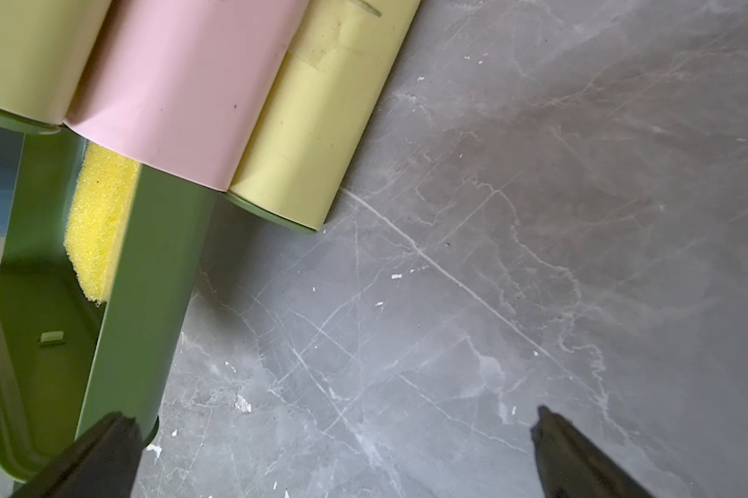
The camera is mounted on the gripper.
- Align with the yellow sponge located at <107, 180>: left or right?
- left
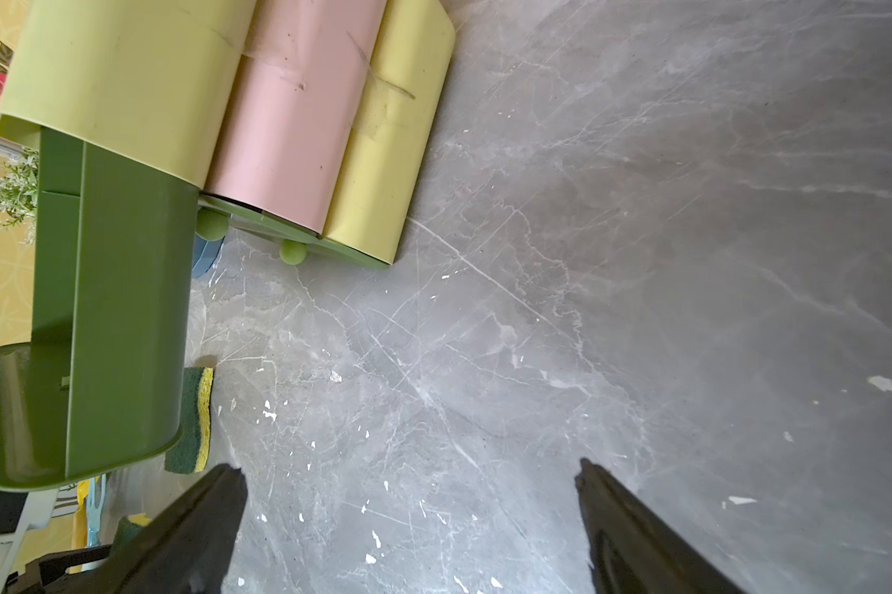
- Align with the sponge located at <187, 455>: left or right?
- left
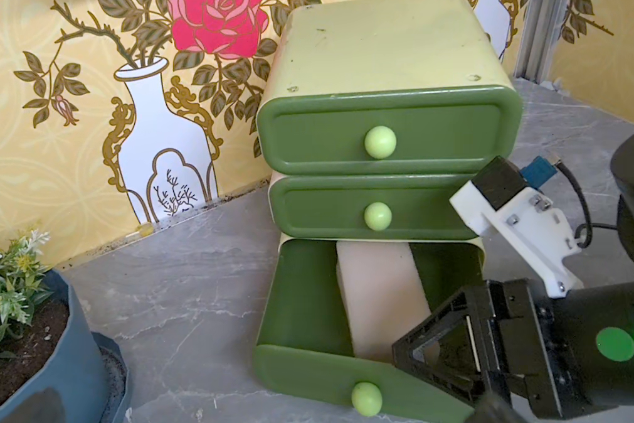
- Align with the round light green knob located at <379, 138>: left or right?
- right
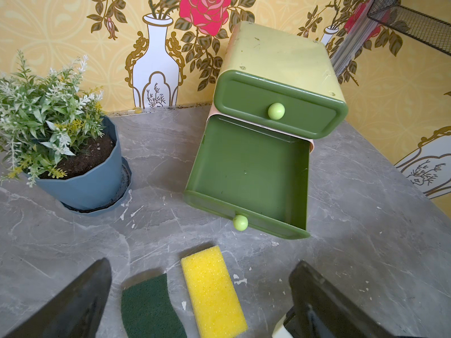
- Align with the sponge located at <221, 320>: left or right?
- right
